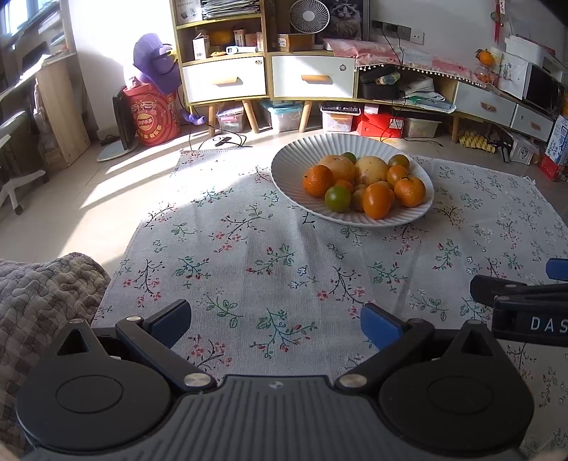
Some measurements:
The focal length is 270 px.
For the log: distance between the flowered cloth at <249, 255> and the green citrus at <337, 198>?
109 mm
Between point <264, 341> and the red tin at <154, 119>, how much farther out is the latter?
912 mm
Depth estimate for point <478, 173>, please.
380 mm
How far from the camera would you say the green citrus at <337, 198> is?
267 mm
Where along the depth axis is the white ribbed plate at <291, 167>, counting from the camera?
335 mm
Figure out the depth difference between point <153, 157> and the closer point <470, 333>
1050 mm
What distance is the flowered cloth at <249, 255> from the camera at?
268 mm
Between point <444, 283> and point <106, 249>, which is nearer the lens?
point <444, 283>
